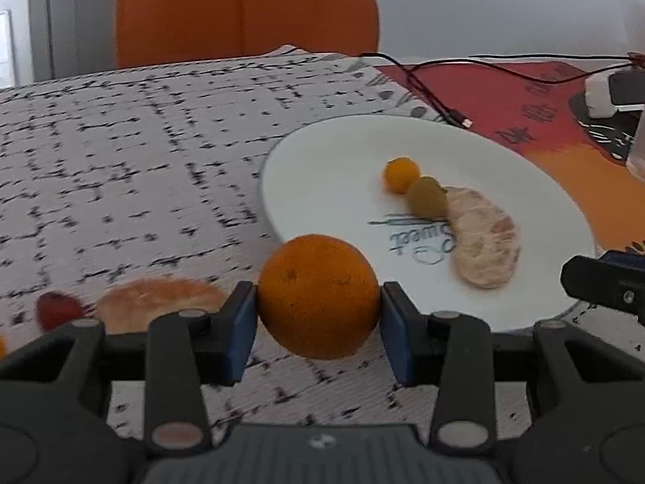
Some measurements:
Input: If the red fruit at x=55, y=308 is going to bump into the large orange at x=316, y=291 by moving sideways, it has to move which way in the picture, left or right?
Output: Right
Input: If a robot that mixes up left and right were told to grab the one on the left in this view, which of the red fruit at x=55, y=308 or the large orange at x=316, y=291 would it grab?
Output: The large orange
